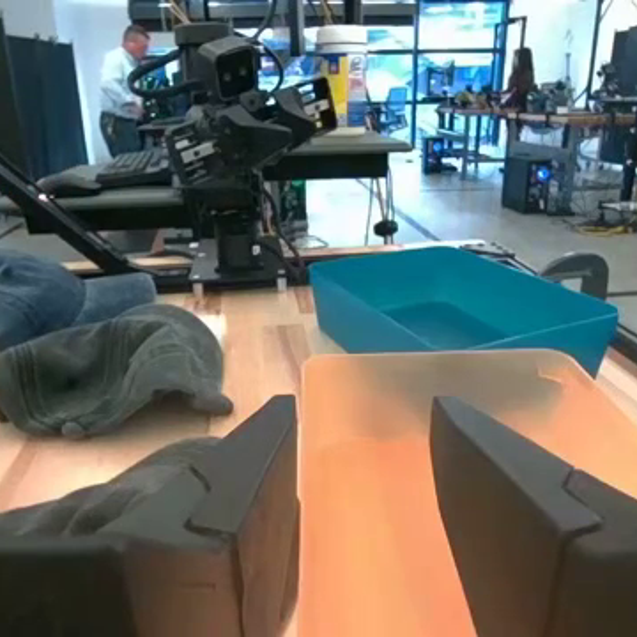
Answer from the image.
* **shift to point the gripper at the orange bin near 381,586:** 2.2 cm to the right, 17.7 cm down
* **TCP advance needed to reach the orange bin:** 13.3 cm
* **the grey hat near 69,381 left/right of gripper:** left
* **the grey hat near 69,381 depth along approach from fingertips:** 32.1 cm
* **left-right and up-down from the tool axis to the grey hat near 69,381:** 21.2 cm to the left, 15.2 cm down
